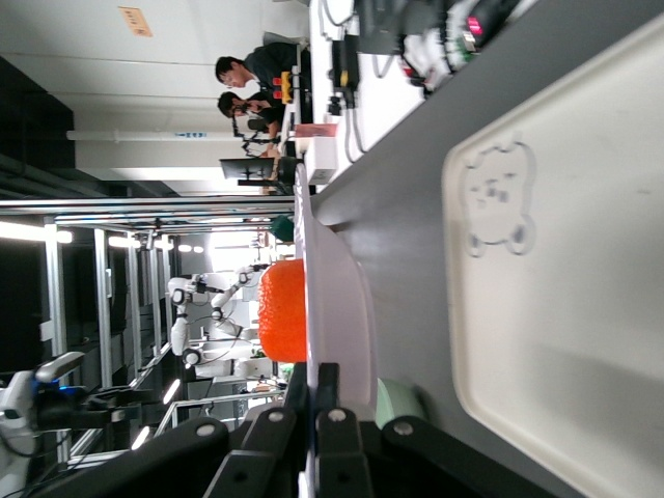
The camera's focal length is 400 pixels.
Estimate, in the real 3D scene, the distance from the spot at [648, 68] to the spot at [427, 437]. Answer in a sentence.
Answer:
The straight-line distance between the spot at [648, 68] and the spot at [427, 437] is 23.5 cm.
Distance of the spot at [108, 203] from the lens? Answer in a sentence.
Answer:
Relative to the camera, the spot at [108, 203] sits at a depth of 132.0 cm.
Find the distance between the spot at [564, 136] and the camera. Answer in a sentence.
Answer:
The depth of the spot at [564, 136] is 27.7 cm.
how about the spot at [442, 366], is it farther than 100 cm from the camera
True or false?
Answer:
False
